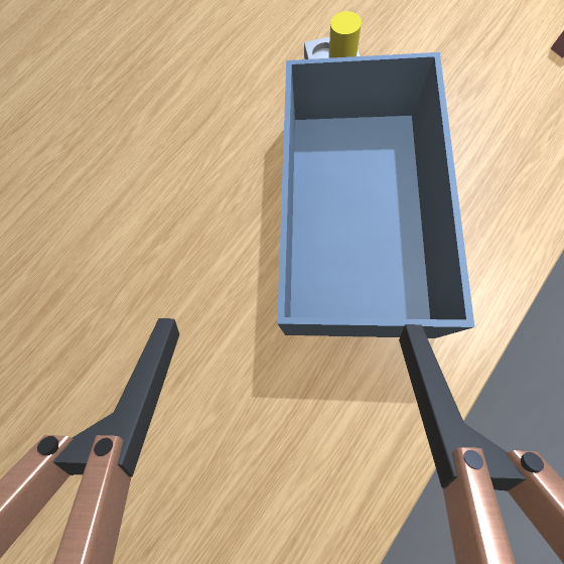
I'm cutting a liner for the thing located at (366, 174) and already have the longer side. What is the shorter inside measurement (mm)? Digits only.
145
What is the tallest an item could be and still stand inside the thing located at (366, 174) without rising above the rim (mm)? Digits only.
79
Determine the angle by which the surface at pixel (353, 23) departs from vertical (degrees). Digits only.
90
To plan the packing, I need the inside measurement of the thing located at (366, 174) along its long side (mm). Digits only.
268
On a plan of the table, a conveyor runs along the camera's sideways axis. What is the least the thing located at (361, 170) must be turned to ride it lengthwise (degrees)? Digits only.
88
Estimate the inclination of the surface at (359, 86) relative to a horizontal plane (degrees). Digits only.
90
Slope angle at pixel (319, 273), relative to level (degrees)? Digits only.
0
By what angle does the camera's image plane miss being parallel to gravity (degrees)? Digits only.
74
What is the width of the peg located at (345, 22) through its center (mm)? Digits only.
32
